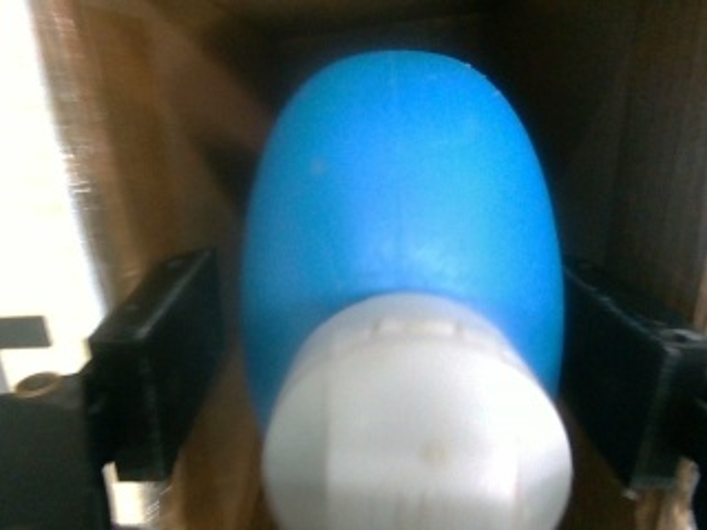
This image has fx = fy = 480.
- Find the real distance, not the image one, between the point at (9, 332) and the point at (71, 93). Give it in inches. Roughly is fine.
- About 12 inches.
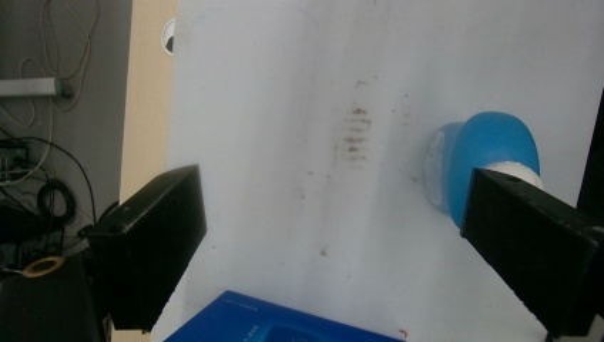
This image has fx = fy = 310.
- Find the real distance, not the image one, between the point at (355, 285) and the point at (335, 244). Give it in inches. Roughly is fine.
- About 2 inches.
